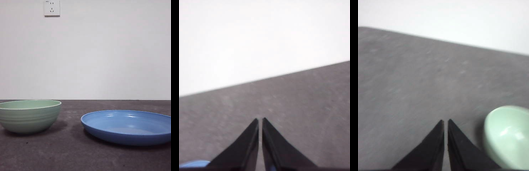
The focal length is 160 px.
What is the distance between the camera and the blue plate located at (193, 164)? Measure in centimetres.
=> 34.8 cm
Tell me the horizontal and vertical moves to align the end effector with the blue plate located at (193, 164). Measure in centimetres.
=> 14.4 cm to the left and 21.4 cm down
